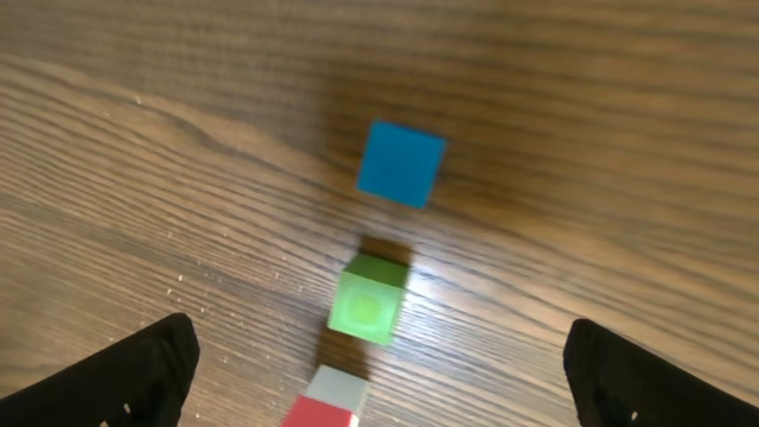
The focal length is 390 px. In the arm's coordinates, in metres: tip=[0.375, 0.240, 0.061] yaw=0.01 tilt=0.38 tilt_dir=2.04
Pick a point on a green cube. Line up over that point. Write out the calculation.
Green cube: pixel (369, 300)
Where the gripper would land: (411, 260)
Gap right in the image ≈ -0.013 m
Gap up in the image ≈ -0.011 m
Image right, in the arm's axes = (cos(yaw), sin(yaw)) = (cos(0.01), sin(0.01)) = (1.000, 0.010)
Image up, in the arm's axes = (-sin(yaw), cos(yaw)) = (-0.010, 1.000)
Move = gap right × image right + gap up × image up = -0.013 × (1.000, 0.010) + (-0.011) × (-0.010, 1.000) = (-0.013, -0.011) m
Goal = tip + move = (0.375, 0.240) + (-0.013, -0.011) = (0.362, 0.229) m
Distance to move = √((-0.013)² + (-0.011)²) = 0.017 m
Already lined up (within 0.02 m)? 0.017 < 0.02, so yes
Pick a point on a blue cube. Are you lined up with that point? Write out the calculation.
Blue cube: pixel (403, 165)
Where the gripper would land: (411, 260)
Gap right in the image ≈ -0.002 m
Gap up in the image ≈ 0.043 m
Image right, in the arm's axes = (cos(yaw), sin(yaw)) = (cos(0.01), sin(0.01)) = (1.000, 0.010)
Image up, in the arm's axes = (-sin(yaw), cos(yaw)) = (-0.010, 1.000)
Move = gap right × image right + gap up × image up = -0.002 × (1.000, 0.010) + 0.043 × (-0.010, 1.000) = (-0.002, 0.043) m
Goal = tip + move = (0.375, 0.240) + (-0.002, 0.043) = (0.373, 0.283) m
Distance to move = √((-0.002)² + 0.043²) = 0.043 m
Lined up (within 0.02 m)? 0.043 ≥ 0.02, so no
